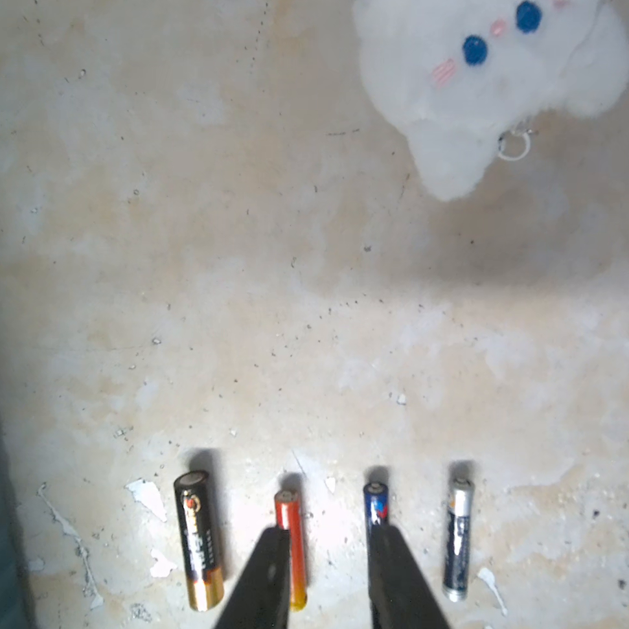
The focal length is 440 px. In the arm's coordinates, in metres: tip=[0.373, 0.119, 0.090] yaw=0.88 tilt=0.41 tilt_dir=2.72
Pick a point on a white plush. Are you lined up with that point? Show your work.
White plush: pixel (484, 45)
Where the gripper would land: (344, 430)
Error right in the picture ≈ 0.037 m
Error up in the picture ≈ 0.115 m
Picture right, in the arm's axes = (cos(yaw), sin(yaw)) = (cos(0.88), sin(0.88)) = (0.637, 0.771)
Picture up, in the arm's axes = (-sin(yaw), cos(yaw)) = (-0.771, 0.637)
Move = error right × picture right + error up × picture up = 0.037 × (0.637, 0.771) + 0.115 × (-0.771, 0.637) = (-0.065, 0.102) m
Goal = tip + move = (0.373, 0.119) + (-0.065, 0.102) = (0.308, 0.221) m
Distance to move = √((-0.065)² + 0.102²) = 0.121 m
Lined up (within 0.02 m)? 0.121 ≥ 0.02, so no
